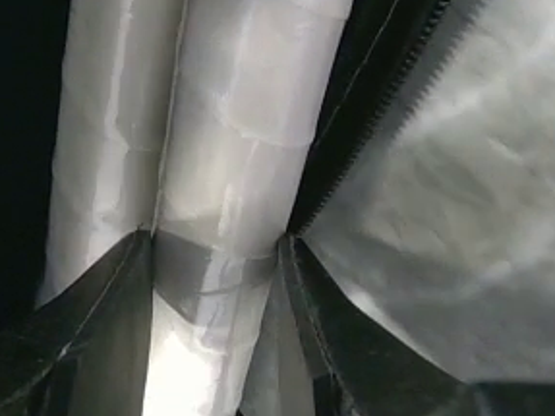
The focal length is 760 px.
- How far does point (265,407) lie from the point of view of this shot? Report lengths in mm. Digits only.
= 196
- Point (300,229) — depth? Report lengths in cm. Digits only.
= 16.4
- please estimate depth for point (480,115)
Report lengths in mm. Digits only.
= 125
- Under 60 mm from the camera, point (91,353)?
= No.
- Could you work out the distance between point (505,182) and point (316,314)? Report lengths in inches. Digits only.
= 1.7
